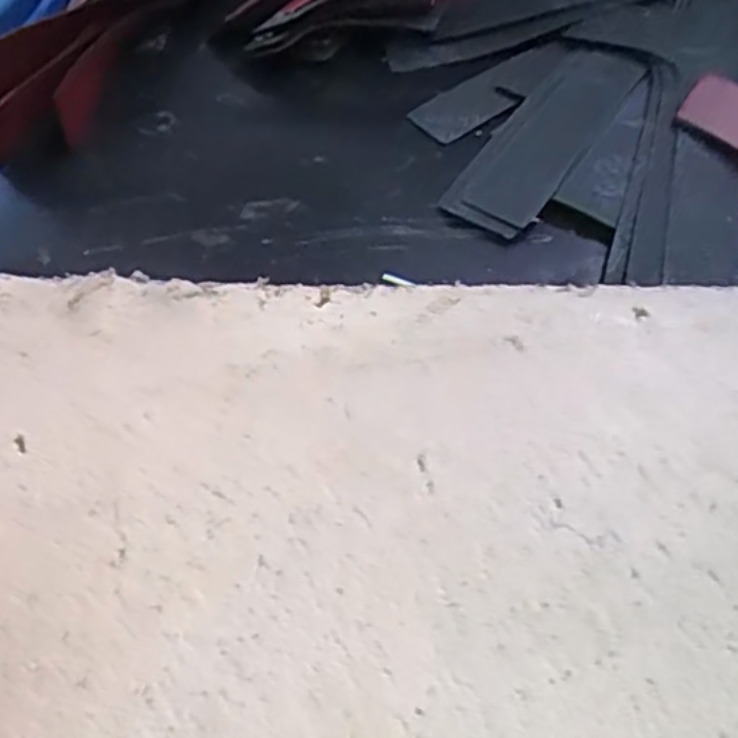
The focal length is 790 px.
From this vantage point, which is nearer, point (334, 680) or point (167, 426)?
point (334, 680)

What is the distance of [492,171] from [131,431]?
0.508 ft

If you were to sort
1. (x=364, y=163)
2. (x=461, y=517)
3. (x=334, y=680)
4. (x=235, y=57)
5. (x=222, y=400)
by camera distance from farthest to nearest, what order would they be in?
(x=235, y=57) → (x=364, y=163) → (x=222, y=400) → (x=461, y=517) → (x=334, y=680)

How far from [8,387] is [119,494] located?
4.8 centimetres

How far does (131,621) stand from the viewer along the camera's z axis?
15.7cm

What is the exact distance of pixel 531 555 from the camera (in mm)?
163

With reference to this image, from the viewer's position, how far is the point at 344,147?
0.299 metres

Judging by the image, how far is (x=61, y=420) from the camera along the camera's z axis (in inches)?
7.48

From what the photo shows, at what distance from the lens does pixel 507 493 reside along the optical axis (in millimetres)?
173

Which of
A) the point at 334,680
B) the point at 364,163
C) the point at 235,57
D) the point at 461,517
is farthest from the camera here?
the point at 235,57

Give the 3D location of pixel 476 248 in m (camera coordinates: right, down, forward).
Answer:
(0.035, -0.040, 0.259)

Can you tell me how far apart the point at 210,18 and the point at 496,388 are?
0.236 m

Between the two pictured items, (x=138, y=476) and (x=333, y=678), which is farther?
(x=138, y=476)

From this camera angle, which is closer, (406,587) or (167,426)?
(406,587)

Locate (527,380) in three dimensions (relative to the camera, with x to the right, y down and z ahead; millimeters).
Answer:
(39, 3, 192)

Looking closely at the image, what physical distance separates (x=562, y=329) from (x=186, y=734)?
5.06 inches

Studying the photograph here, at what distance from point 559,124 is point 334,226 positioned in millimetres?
91

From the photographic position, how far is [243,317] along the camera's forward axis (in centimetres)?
20.9

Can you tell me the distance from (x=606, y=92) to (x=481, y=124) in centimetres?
4.9

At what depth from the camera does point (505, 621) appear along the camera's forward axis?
15.4cm

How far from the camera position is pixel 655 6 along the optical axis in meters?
0.334

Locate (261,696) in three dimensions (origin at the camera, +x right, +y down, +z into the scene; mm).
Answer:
(-20, 61, 147)

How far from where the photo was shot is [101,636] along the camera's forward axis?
156mm
